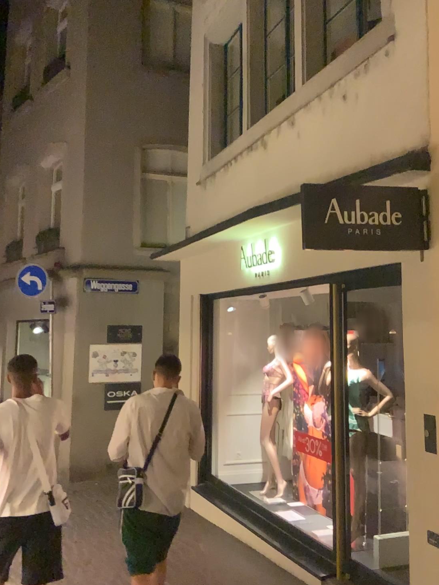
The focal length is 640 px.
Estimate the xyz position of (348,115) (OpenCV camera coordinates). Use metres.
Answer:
(0.92, -1.26, 4.45)

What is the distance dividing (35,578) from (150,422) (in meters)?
1.08

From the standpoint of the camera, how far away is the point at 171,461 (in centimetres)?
391

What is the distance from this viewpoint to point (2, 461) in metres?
3.76

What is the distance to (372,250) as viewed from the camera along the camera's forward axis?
12.0 ft

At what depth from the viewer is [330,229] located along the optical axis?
3600mm

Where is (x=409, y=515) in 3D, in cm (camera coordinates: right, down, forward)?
(108, 127, 369)

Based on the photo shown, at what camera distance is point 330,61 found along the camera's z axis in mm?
4647

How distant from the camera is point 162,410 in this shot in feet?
13.0

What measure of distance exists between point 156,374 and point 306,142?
208 centimetres

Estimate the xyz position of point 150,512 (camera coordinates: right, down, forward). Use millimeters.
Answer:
(-411, 1311, 3937)

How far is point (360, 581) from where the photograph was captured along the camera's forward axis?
4.73m

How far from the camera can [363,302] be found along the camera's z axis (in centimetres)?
494

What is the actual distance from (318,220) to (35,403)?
196cm

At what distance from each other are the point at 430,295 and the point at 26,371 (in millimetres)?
2383

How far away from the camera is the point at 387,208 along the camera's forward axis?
360cm

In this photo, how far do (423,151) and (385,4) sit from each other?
1.11 meters
